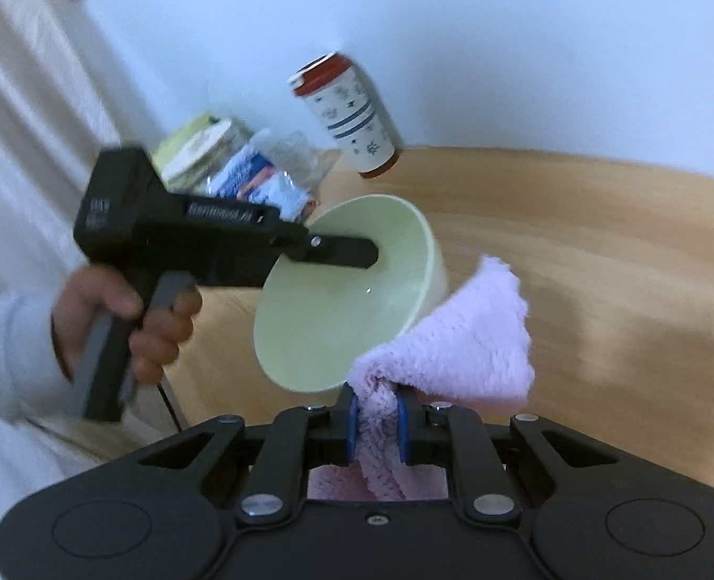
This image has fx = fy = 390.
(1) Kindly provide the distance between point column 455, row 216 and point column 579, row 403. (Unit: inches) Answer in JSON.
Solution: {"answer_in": 9.8}
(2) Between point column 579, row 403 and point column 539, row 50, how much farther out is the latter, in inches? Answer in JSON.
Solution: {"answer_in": 3.0}
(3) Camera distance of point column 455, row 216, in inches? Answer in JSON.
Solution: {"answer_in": 16.2}
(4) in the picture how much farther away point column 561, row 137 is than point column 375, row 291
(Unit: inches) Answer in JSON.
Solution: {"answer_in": 4.8}
